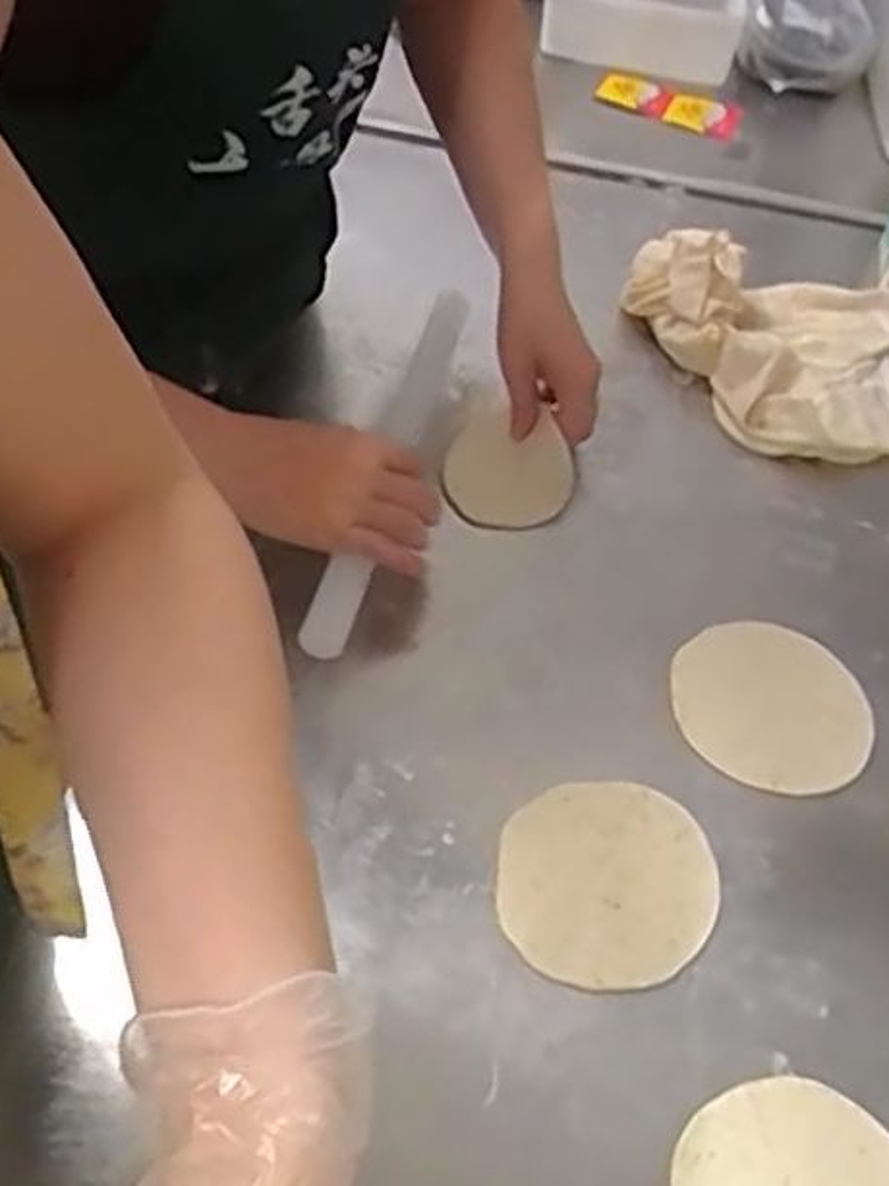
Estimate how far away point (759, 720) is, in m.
0.720
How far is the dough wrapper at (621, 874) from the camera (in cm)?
63.1
